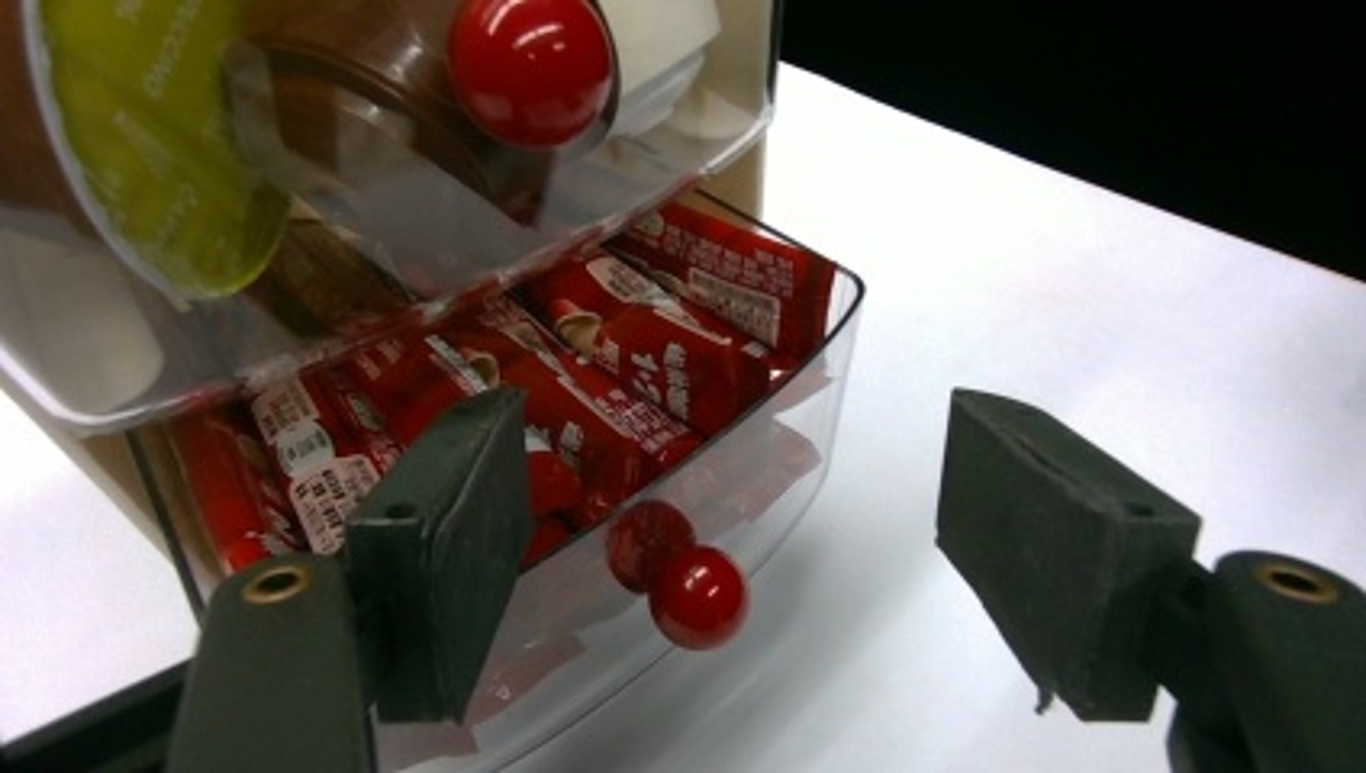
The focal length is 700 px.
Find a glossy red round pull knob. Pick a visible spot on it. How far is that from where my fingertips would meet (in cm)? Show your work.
Where the fingertips would meet: at (742, 433), depth ≈ 11.4 cm
Glossy red round pull knob: at (533, 72), depth ≈ 7.2 cm
Ahead = object depth - fingertip depth = 7.2 - 11.4 = -4.2 cm
Right of the fingertips ≈ -2.5 cm
Down from the fingertips ≈ -4.0 cm
Straight-line distance = √(ahead² + right² + down²) = √((-4.2)² + (-2.5)² + (-4.0)²) = 6.3 cm
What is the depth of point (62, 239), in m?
0.07
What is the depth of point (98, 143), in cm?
7.1
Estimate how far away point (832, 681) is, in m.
0.17
